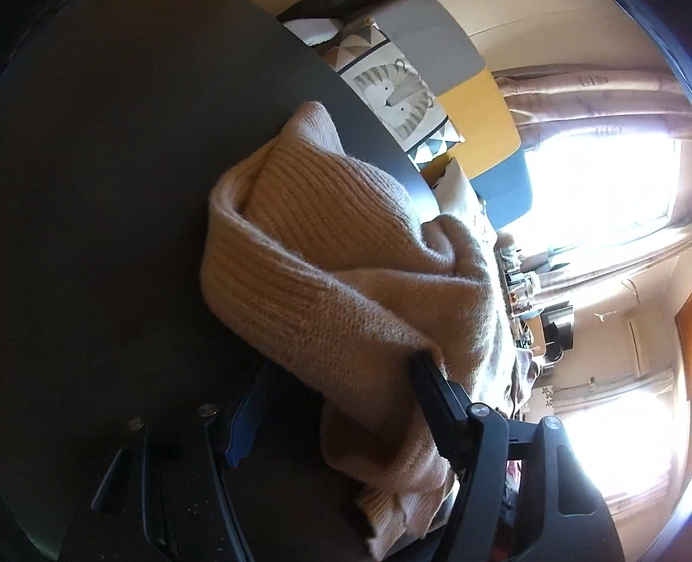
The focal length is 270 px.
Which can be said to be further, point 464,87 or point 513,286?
point 513,286

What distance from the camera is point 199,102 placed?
0.128 m

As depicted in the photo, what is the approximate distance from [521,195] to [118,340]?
1.409 m

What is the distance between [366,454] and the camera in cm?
11.8

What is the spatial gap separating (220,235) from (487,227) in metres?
1.191

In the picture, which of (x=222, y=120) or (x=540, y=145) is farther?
(x=540, y=145)

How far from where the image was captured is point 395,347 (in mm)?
104

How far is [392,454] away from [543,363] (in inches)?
120.92

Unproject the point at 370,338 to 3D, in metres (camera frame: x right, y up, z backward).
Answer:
(0.012, -0.020, -0.100)

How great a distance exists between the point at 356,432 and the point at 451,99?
996 millimetres

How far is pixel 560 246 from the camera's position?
1.507 meters

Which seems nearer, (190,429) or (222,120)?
(190,429)

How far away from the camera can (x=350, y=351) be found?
0.324ft

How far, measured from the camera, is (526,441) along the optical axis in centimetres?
6.2

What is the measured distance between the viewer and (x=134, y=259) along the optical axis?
91 mm

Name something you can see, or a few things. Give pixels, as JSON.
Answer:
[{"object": "dark round worktop", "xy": [108, 195]}]

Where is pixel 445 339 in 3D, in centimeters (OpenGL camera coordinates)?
(4.8, -2.4, -11.4)

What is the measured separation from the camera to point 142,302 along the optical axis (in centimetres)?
9.0
